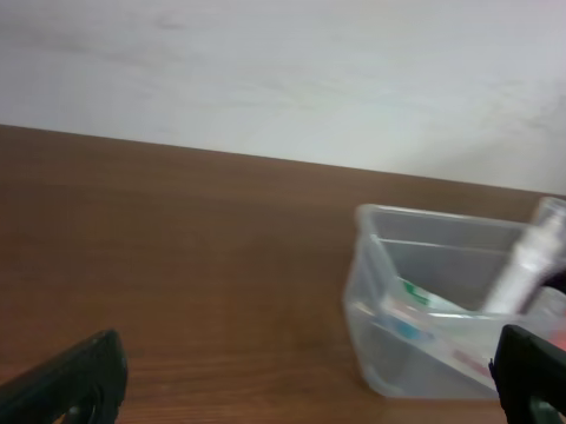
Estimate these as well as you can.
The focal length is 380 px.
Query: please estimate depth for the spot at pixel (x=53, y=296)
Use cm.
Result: About 31.5cm.
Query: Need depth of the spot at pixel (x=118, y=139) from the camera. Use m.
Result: About 0.584m.
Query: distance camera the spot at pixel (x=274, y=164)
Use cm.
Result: About 61.5cm.
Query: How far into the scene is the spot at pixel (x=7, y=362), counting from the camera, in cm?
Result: About 26.2cm.
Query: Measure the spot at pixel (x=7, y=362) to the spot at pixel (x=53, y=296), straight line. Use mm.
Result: About 62mm.
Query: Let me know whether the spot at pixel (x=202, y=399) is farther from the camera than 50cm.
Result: No.
